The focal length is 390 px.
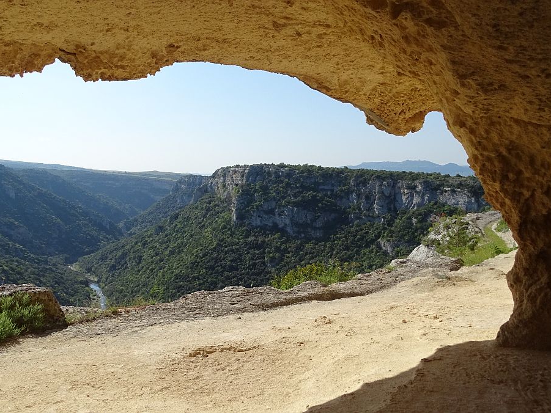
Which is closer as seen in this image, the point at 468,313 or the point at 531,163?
the point at 531,163

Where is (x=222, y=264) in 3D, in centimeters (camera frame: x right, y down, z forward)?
(-474, 517, 3432)

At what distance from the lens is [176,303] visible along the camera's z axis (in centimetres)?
785

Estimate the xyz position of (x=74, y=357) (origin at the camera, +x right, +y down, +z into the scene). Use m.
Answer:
(-2.74, 2.07, 5.21)

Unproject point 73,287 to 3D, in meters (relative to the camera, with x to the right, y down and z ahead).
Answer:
(-19.49, 7.80, 36.68)

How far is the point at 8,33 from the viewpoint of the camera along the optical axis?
339cm

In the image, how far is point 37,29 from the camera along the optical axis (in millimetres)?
3351

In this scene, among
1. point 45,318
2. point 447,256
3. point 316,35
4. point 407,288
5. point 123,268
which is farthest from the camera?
point 123,268

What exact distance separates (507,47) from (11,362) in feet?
20.9

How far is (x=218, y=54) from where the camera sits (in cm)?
425

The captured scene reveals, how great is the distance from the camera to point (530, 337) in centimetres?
313

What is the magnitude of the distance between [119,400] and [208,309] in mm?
3820

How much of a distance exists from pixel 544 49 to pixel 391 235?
1205 inches

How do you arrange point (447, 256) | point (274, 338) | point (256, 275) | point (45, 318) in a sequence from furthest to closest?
point (256, 275), point (447, 256), point (45, 318), point (274, 338)

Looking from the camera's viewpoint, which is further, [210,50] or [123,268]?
[123,268]

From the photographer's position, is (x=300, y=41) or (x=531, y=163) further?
(x=300, y=41)

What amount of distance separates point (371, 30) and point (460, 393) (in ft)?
8.63

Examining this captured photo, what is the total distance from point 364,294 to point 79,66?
6960 millimetres

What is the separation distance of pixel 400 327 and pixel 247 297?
3.80m

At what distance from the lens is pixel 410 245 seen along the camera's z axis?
2892 cm

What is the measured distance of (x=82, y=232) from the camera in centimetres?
6818

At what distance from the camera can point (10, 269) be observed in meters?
30.3

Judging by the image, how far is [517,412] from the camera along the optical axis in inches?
87.1
